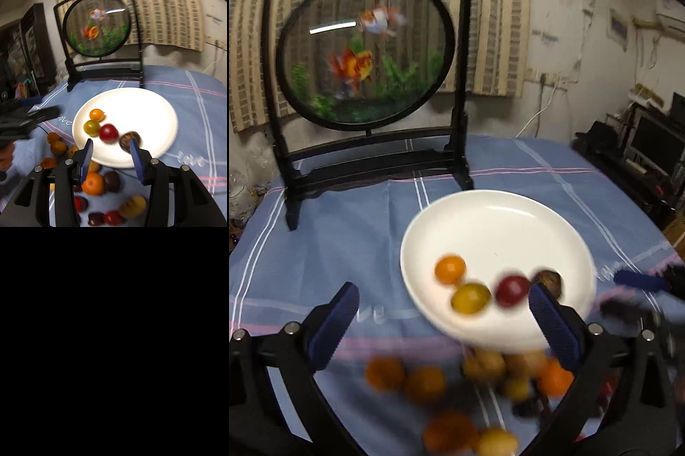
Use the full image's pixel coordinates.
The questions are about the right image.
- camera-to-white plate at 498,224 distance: 13.1 inches
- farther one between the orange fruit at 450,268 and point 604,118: Point 604,118
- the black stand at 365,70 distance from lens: 10.0 inches
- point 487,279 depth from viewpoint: 10.4 inches
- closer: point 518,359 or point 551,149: Point 518,359
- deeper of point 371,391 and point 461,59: Point 461,59
